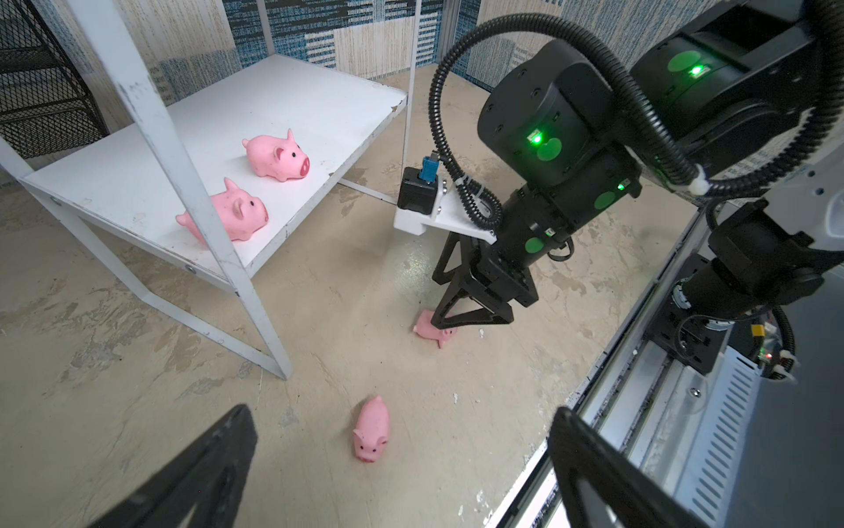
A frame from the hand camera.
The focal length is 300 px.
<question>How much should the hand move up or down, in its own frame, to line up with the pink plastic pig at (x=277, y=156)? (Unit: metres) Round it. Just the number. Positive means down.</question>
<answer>-0.05</answer>
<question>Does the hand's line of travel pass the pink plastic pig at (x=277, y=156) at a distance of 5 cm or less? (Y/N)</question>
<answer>N.</answer>
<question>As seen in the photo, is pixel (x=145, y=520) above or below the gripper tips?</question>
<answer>Below.</answer>
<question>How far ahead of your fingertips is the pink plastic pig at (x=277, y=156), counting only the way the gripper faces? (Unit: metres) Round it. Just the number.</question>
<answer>0.17</answer>
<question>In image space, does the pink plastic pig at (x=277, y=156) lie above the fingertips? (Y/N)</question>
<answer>Y.</answer>
